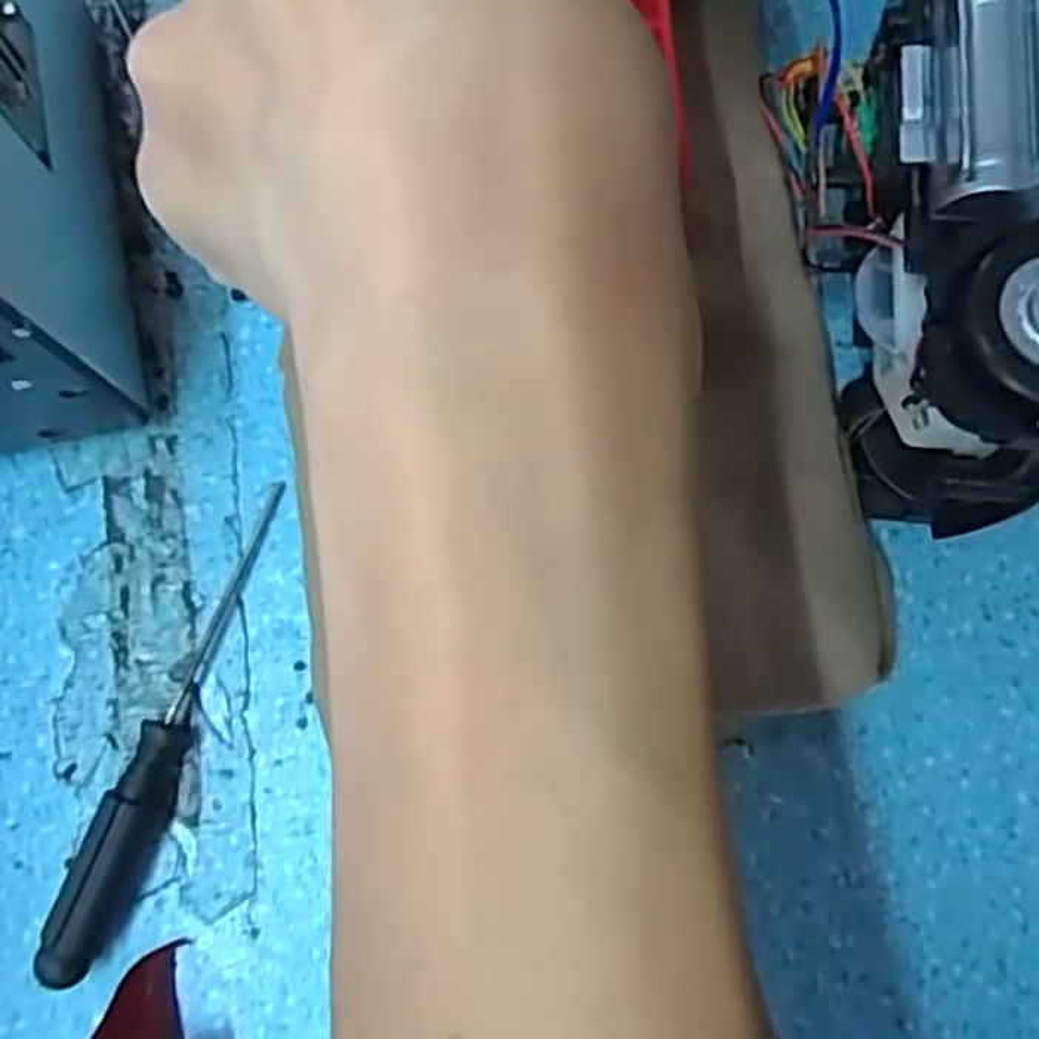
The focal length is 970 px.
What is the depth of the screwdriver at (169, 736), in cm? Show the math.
Opposite edges: (283, 488), (38, 980)
Real span across the view ~ 13.0 cm
Span in pixels = sqrt((283 - 38)**2 + (980 - 488)**2) = 550 px
Depth = focal length * real span / span in pixels = 970 * 13.0 / 550 = 22.9 cm
